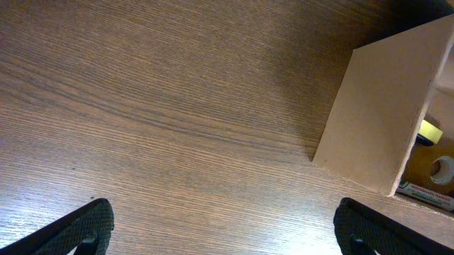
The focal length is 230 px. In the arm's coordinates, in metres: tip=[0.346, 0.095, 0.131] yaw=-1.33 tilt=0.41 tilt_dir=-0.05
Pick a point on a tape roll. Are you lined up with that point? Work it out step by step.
Tape roll: at (428, 156)
Going straight down, the gripper lands at: (209, 152)
Offset right in the picture ≈ 0.258 m
Offset up in the picture ≈ -0.007 m
Picture right, in the arm's axes = (cos(yaw), sin(yaw)) = (cos(-1.33), sin(-1.33)) = (0.238, -0.971)
Picture up, in the arm's axes = (-sin(yaw), cos(yaw)) = (0.971, 0.238)
Move = offset right × picture right + offset up × picture up = 0.258 × (0.238, -0.971) + (-0.007) × (0.971, 0.238) = (0.055, -0.252) m
New position = tip + move = (0.346, 0.095) + (0.055, -0.252) = (0.401, -0.157) m
Length of the move = √(0.055² + (-0.252)²) = 0.258 m
Lined up (within 0.02 m)? 0.258 ≥ 0.02, so no
